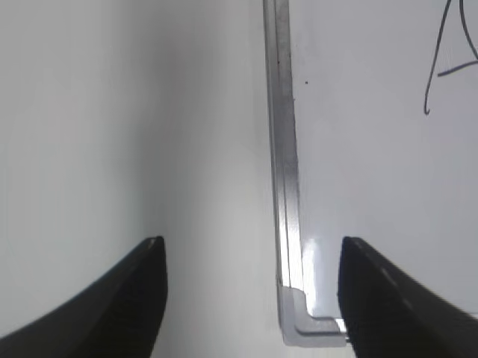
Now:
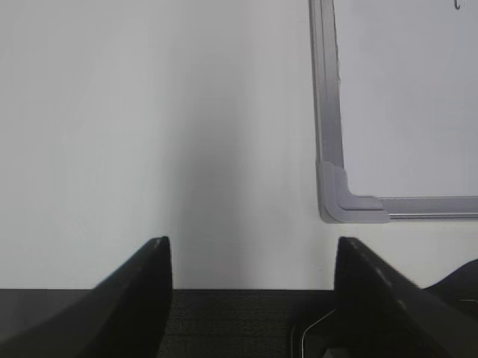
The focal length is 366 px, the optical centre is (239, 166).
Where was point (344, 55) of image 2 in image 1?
[305, 165]
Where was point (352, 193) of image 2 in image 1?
[311, 315]
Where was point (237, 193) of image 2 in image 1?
[195, 316]
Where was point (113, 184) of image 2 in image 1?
hidden
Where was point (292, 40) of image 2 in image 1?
[249, 145]
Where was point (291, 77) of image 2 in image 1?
[249, 188]
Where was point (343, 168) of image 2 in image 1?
[303, 290]
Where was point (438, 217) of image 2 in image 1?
hidden
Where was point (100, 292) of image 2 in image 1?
on the gripper
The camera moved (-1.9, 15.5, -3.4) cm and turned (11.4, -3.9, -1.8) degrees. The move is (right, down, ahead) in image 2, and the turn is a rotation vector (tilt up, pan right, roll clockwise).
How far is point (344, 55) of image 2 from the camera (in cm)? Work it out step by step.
Same point in image 1: (305, 165)
Lens distortion: small
Without the rotation = (305, 165) rotated by (-11.4, 3.9, 1.8) degrees = (332, 242)
Parallax in y = 242 - 55 = 187 px
Pixels from centre = 242 - 166 = 76 px
Depth = (focal length × move down - pixels from centre × move ahead) / parallax = (366 × 15.5 - 76 × (-3.4)) / 187 = (5673 - (-258.4)) / 187 = 5931.4 / 187 = 31.7 cm
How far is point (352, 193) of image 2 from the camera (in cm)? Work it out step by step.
Same point in image 1: (311, 315)
Lens distortion: small
Without the rotation = (311, 315) rotated by (-11.4, 3.9, 1.8) degrees = (340, 415)
Parallax in y = 415 - 193 = 222 px
Pixels from centre = 415 - 166 = 249 px
Depth = (focal length × move down - pixels from centre × move ahead) / parallax = (366 × 15.5 - 249 × (-3.4)) / 222 = (5673 - (-846.6)) / 222 = 6519.6 / 222 = 29.4 cm
